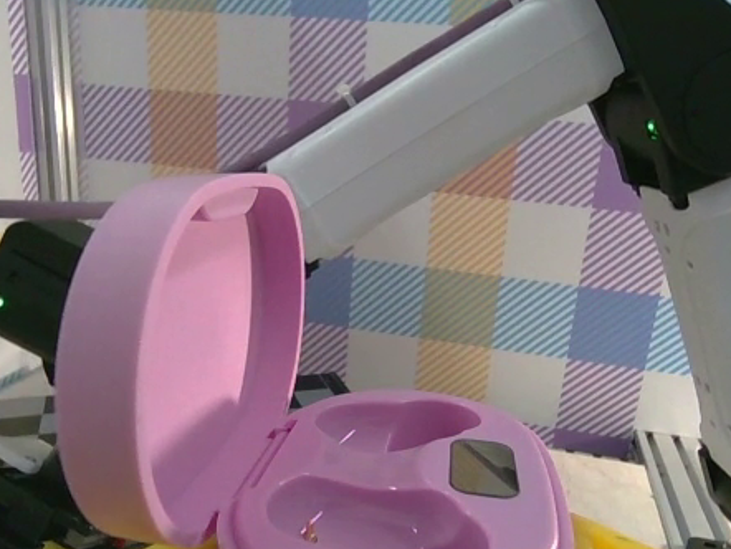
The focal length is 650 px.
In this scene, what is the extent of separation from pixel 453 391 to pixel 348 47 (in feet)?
1.363

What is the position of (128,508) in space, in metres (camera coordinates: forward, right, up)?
(0.075, -0.028, -0.027)

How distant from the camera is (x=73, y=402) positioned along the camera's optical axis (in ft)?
0.238

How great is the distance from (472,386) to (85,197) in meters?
0.545

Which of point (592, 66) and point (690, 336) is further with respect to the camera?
point (690, 336)

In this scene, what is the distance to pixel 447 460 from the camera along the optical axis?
0.088 metres

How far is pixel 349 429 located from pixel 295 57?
701 mm

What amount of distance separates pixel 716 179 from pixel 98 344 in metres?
0.316

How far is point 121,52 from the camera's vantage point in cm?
79.4

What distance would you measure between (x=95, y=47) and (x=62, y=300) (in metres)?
0.576

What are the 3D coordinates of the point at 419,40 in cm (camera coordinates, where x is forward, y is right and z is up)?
(71.1, 5.8, 25.1)

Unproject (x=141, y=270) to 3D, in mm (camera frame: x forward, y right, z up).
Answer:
(75, -25, 0)

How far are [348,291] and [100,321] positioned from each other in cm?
71.8

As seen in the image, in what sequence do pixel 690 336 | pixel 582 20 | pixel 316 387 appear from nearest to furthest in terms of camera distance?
pixel 582 20, pixel 690 336, pixel 316 387

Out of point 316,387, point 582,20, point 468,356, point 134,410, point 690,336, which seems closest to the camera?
point 134,410

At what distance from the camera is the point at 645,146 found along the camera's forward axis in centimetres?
32.7

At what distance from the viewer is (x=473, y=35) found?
0.308 m

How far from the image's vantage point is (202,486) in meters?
0.096

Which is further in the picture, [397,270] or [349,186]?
[397,270]

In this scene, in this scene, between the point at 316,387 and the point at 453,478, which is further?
the point at 316,387

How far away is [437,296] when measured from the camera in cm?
76.4

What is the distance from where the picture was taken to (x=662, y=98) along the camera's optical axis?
291mm

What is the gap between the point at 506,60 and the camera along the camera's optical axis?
0.302 meters
